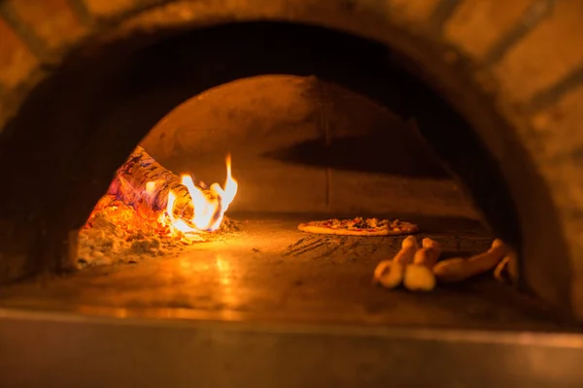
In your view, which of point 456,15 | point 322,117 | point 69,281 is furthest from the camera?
point 322,117

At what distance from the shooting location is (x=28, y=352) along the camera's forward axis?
3.45ft

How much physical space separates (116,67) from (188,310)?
0.67 m

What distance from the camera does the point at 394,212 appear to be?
2943mm

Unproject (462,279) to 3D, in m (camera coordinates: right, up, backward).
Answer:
(0.47, -0.24, -1.36)

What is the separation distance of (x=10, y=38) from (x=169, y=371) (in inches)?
32.2

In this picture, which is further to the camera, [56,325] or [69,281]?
[69,281]

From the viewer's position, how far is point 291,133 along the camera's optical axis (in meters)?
2.82

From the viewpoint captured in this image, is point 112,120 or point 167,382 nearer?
point 167,382

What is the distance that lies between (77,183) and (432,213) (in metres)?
2.07

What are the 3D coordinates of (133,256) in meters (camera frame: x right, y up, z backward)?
(-0.55, -0.22, -1.69)

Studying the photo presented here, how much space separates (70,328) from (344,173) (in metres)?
2.13

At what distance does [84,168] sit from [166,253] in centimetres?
46

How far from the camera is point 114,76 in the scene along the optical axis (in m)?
1.31

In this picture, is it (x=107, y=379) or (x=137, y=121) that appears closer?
(x=107, y=379)

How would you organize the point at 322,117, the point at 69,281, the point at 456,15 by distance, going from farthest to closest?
1. the point at 322,117
2. the point at 69,281
3. the point at 456,15

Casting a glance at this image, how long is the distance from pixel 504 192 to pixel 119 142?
3.76 feet

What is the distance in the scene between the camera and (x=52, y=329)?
1.04 metres

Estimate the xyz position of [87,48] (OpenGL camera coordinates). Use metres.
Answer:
(-0.46, 0.33, -1.10)

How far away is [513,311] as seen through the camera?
1063 millimetres

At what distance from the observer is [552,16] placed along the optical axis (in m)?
0.91

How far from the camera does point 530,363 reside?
0.91 m

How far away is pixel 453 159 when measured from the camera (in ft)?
4.68
